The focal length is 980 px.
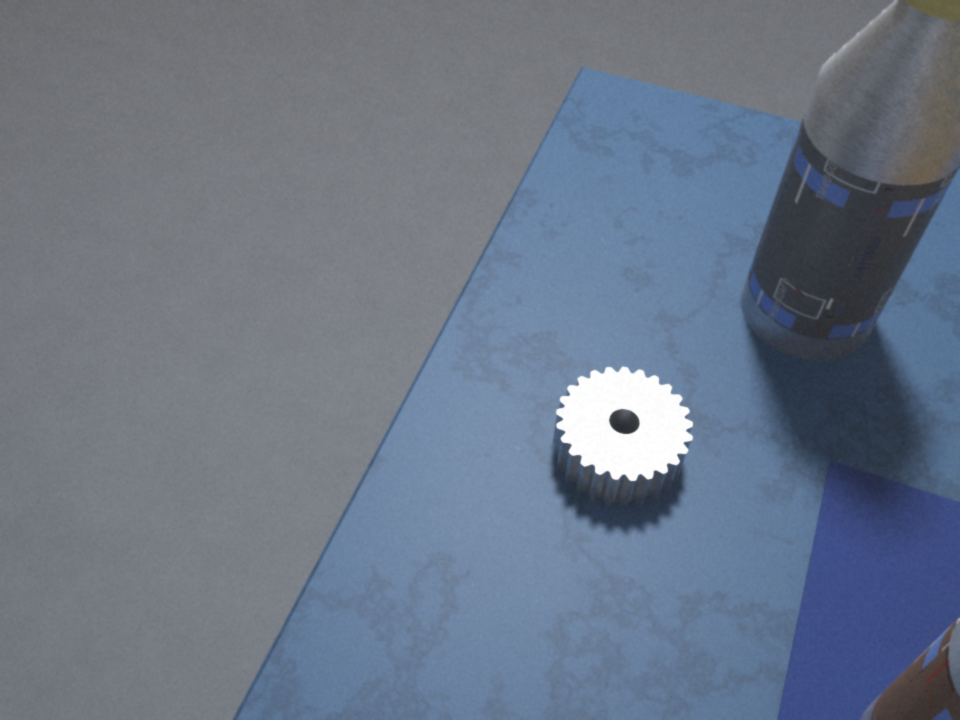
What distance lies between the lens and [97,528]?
135.9cm

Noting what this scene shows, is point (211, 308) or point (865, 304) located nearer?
point (865, 304)

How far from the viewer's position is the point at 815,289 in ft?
1.325

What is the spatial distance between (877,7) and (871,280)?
2.068m

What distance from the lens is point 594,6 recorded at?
7.077ft

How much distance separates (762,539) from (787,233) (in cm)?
12.3

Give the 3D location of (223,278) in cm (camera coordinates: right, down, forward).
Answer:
(-43.1, -13.7, 164.6)

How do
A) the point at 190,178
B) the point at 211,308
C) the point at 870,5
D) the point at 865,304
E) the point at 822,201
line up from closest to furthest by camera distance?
the point at 822,201
the point at 865,304
the point at 211,308
the point at 190,178
the point at 870,5

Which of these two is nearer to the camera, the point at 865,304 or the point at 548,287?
the point at 865,304

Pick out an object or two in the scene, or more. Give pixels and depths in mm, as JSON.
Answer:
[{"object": "gear", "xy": [612, 453], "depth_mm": 379}]

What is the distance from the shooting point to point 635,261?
1.545 feet

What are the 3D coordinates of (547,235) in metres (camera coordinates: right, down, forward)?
(0.033, -0.061, 0.480)

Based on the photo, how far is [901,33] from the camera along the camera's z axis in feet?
1.081

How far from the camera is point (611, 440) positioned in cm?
38.3

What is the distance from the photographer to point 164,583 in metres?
1.312

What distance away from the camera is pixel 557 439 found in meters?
0.393

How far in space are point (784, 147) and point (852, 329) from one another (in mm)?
144

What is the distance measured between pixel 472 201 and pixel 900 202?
4.725ft
